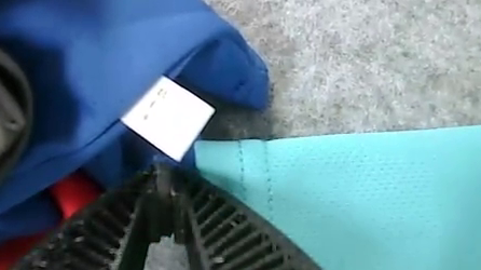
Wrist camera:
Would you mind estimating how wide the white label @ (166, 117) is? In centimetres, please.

1.5 cm

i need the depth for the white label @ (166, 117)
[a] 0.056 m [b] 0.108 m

b

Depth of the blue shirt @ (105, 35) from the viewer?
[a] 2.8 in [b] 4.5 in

b

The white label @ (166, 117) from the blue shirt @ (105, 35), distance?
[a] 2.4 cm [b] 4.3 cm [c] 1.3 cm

a

